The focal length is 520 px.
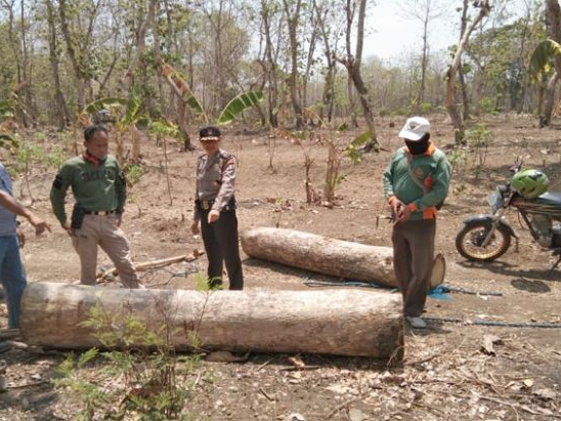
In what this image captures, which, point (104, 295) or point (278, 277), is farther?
point (278, 277)

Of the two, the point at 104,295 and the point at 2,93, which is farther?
the point at 2,93

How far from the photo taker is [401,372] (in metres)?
3.52

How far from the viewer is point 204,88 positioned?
121 ft

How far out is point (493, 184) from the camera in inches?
414

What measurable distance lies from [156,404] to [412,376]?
176cm

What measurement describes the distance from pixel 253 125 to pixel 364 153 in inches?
496

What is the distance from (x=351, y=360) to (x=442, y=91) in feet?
157

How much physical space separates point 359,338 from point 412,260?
3.40 ft

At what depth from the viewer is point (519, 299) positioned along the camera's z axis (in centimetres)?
519

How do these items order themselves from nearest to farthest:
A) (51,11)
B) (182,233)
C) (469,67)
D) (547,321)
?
(547,321), (182,233), (51,11), (469,67)

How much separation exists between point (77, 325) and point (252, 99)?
19.4ft

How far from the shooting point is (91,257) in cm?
428

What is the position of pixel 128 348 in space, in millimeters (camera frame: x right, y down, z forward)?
(-1041, 946, 3554)

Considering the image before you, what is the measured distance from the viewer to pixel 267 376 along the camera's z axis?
3.48 m

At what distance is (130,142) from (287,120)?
910 centimetres

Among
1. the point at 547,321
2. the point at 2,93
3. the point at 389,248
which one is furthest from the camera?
the point at 2,93

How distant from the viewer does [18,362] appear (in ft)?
12.1

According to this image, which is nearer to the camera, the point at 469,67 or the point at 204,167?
the point at 204,167

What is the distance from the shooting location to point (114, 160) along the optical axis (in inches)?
168

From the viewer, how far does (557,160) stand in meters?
11.8

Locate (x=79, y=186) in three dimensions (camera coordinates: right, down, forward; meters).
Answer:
(-1.59, -0.19, 4.11)

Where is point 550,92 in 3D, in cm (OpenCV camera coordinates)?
(884, -386, 1722)
